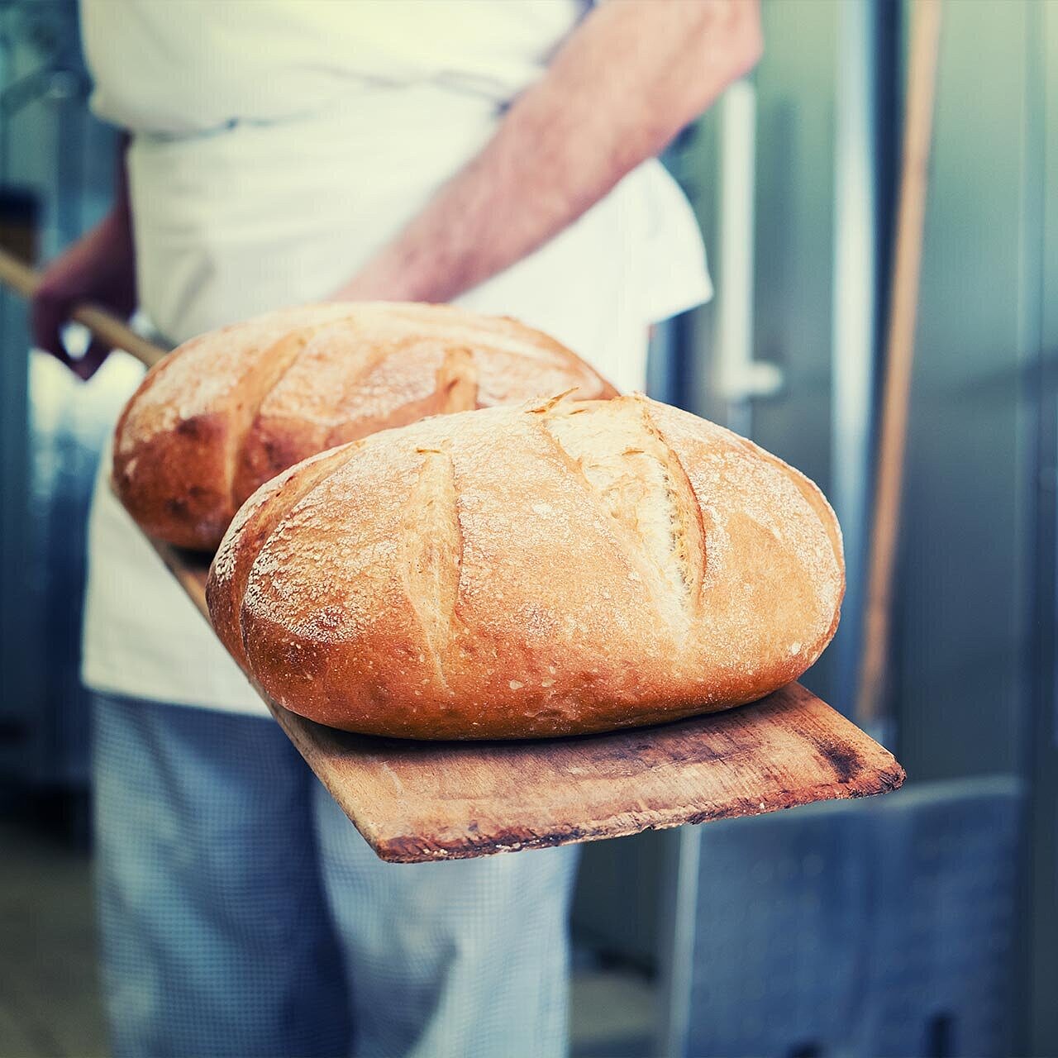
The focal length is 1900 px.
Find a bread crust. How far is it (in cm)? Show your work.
Position in the image: (531, 575)
Opposite edges: (208, 597), (838, 555)
Size in pixels = sqrt((838 - 208)**2 + (597 - 555)**2) = 631 px
Actual size ~ 29.1 cm
Depth = focal length * actual size / size in pixels = 1900 * 29.1 / 631 = 87.6 cm
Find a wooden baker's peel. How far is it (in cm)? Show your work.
Position in the image: (578, 774)
Opposite edges: (313, 769), (900, 780)
Size in pixels = sqrt((900 - 313)**2 + (780 - 769)**2) = 587 px
Actual size ~ 25.9 cm
Depth = focal length * actual size / size in pixels = 1900 * 25.9 / 587 = 83.8 cm
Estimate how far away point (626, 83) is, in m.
1.224
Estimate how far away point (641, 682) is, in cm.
85.8
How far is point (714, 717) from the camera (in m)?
0.910
